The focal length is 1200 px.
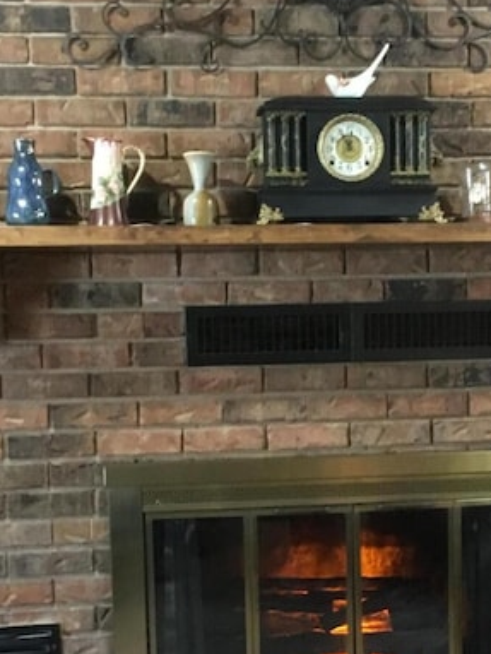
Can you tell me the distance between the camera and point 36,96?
2.87m

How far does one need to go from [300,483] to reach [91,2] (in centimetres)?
121

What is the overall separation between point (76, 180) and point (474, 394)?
1.07 metres

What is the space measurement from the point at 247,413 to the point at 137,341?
0.31 meters

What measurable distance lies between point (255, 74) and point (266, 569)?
118cm

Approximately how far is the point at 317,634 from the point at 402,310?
2.73 ft

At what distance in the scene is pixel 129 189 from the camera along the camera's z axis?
2.79 meters

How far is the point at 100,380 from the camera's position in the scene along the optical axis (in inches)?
114

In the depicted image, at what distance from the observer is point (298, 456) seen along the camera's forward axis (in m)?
2.89

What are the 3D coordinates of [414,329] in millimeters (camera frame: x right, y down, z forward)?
(409, 6, 2894)

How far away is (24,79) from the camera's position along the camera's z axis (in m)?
2.87

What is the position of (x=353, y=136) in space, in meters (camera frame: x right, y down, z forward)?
(0.24, -0.42, 2.73)

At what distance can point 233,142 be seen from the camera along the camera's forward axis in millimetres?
2883

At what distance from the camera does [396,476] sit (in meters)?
2.89

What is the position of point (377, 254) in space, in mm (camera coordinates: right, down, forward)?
(317, -174, 2905)

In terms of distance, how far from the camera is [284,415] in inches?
114

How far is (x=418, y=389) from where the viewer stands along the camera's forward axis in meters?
2.92

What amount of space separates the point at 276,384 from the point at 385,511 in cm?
41
